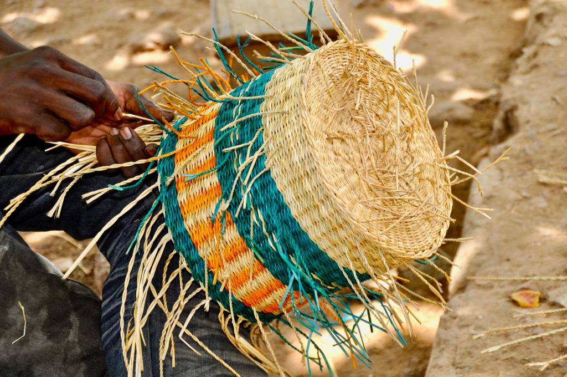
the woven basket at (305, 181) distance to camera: 0.857m
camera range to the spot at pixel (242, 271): 0.942m
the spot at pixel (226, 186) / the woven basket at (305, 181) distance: 0.111m
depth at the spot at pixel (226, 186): 0.923m
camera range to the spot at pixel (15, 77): 0.935m
